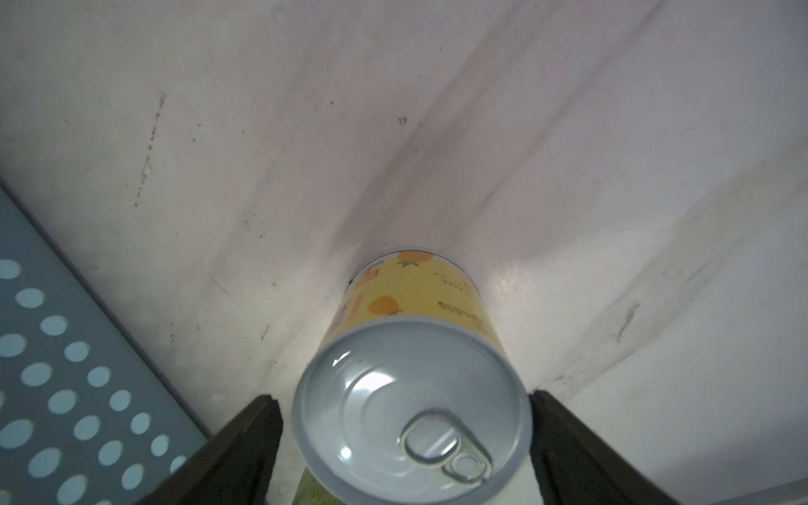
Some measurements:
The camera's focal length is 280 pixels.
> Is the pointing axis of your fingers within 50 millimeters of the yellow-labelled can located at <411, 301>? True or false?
true
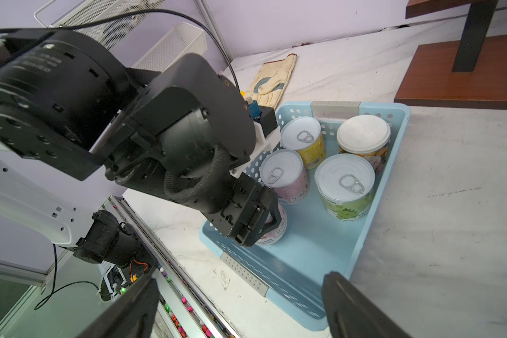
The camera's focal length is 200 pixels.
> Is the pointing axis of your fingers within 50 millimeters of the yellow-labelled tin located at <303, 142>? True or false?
false
